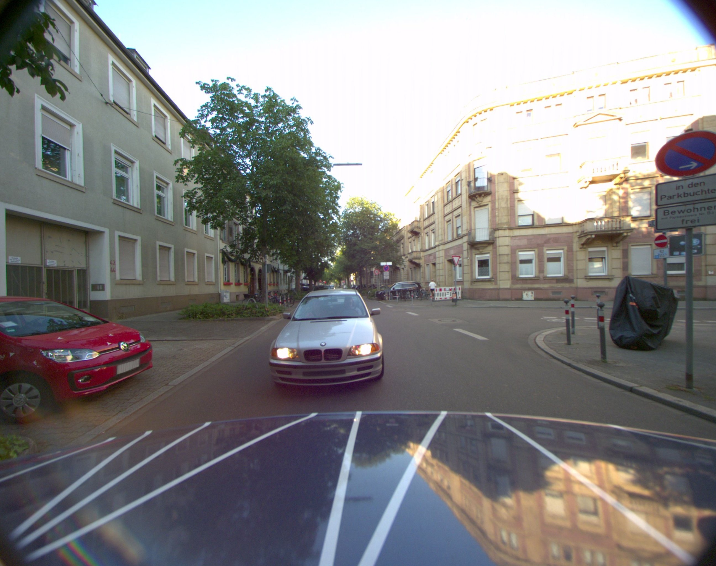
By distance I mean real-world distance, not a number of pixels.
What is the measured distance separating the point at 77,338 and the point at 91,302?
9.32 m

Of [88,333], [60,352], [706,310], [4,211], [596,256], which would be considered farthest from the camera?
[596,256]

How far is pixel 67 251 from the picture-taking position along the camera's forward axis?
31.0 feet

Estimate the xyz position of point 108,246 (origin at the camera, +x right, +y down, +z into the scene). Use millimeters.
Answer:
(-10413, -1640, 10451)

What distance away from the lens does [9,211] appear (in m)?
7.25

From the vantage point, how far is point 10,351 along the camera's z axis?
3019 millimetres

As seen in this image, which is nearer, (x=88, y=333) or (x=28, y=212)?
(x=88, y=333)

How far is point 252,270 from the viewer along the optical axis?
30140 mm

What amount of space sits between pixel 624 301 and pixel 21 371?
10.0 metres

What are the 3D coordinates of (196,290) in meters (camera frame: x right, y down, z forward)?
(-11.00, 0.29, 16.95)

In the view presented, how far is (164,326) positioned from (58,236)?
15.3ft

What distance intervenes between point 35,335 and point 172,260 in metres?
12.7

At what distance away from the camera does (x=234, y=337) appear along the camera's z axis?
8.40 metres

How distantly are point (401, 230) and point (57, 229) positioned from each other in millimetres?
34228

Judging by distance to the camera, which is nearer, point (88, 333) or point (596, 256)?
point (88, 333)

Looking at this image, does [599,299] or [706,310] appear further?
[706,310]

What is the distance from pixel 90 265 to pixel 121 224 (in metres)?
2.15

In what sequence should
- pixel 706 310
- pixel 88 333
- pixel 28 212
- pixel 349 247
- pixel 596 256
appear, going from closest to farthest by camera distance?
1. pixel 88 333
2. pixel 28 212
3. pixel 706 310
4. pixel 596 256
5. pixel 349 247

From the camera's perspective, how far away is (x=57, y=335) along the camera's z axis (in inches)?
152

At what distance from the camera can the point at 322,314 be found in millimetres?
6512

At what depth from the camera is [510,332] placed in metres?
8.01

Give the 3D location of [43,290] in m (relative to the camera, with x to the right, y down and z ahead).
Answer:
(-10.80, 0.18, 8.61)

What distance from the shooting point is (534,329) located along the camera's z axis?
8.55 metres
